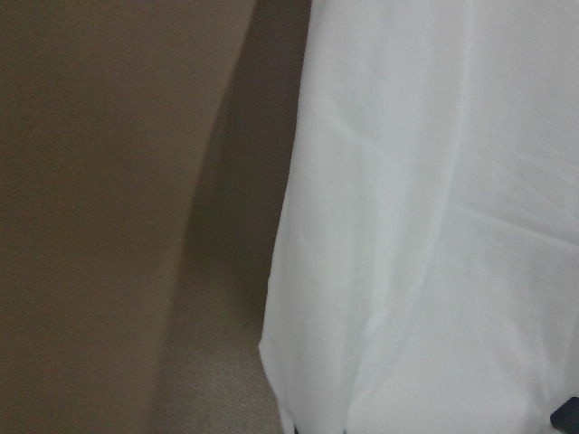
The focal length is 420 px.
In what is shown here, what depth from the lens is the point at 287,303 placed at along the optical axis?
17.7 centimetres

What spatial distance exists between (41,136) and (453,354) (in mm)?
206

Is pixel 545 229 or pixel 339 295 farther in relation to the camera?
pixel 545 229

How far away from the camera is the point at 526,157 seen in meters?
0.213

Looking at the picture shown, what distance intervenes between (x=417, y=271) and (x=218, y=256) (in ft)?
0.300

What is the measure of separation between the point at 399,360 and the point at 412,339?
0.011 meters

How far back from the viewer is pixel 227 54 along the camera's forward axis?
0.579 ft

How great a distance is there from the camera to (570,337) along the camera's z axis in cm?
23.1

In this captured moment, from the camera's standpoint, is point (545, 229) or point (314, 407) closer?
point (314, 407)

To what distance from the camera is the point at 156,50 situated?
169 mm

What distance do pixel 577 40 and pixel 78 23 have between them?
24.1cm

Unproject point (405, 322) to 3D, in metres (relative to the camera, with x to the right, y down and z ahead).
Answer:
(0.053, 0.048, 0.194)

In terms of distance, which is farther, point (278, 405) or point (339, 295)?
point (278, 405)

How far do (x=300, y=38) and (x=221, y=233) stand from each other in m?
0.092

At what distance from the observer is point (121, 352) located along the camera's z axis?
177 millimetres

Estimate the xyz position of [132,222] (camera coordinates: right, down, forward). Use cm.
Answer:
(-6.5, 0.1, 17.3)

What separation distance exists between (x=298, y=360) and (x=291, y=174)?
3.08 inches

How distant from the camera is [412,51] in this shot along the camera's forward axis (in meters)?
0.190

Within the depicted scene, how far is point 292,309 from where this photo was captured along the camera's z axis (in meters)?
0.176

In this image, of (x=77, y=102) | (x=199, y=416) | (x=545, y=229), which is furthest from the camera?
(x=545, y=229)

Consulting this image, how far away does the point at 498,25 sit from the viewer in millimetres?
202

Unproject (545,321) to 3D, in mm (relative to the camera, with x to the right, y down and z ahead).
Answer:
(138, 55, 226)

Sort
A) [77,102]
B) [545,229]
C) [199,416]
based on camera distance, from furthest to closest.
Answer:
1. [545,229]
2. [199,416]
3. [77,102]
